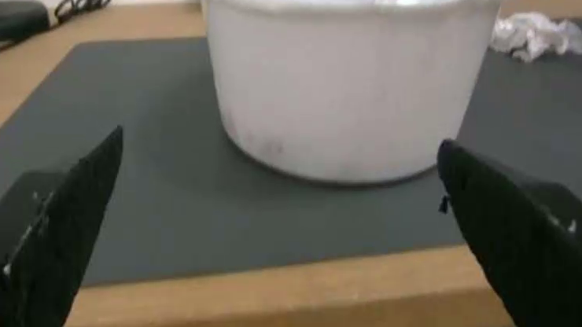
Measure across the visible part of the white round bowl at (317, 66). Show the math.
Actual size ≈ 17.6 cm
Endpoints: (212, 65), (478, 70)
Apparent size = √((478 − 212)² + (70 − 65)²) = 266 px
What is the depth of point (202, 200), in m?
0.242
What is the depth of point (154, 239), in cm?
21.5
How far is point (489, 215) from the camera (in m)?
0.096
